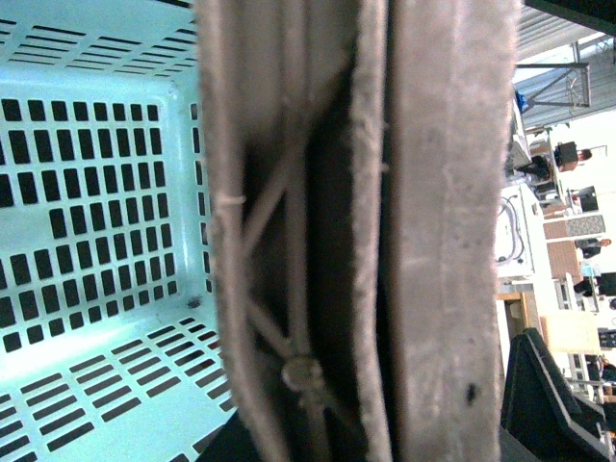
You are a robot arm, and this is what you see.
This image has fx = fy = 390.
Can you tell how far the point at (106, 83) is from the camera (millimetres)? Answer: 281
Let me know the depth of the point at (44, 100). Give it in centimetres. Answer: 25.7
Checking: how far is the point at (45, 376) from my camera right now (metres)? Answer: 0.276
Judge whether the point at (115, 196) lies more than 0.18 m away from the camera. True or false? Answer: True.
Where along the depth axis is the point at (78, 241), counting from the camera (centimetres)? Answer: 29.0
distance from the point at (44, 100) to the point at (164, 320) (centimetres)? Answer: 19.4
